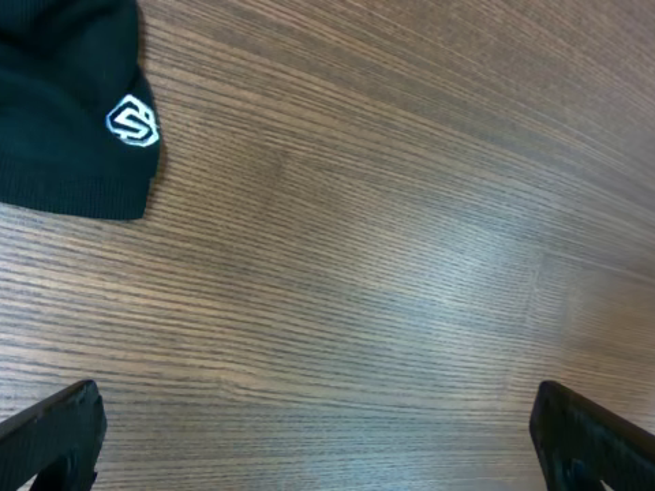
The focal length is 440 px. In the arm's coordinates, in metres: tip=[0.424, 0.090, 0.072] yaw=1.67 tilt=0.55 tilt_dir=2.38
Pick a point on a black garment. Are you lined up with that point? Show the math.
Black garment: pixel (18, 127)
Spot straight below the gripper: (226, 310)
Gap right in the picture ≈ -0.063 m
Gap up in the picture ≈ 0.064 m
Picture right, in the arm's axes = (cos(yaw), sin(yaw)) = (cos(1.67), sin(1.67)) = (-0.099, 0.995)
Picture up, in the arm's axes = (-sin(yaw), cos(yaw)) = (-0.995, -0.099)
Move = gap right · picture right + gap up · picture up = -0.063 · (-0.099, 0.995) + 0.064 · (-0.995, -0.099) = (-0.057, -0.069) m
New position = tip + move = (0.424, 0.090) + (-0.057, -0.069) = (0.367, 0.021) m
Distance to move = √((-0.057)² + (-0.069)²) = 0.089 m
Lined up (within 0.02 m)? 0.089 ≥ 0.02, so no
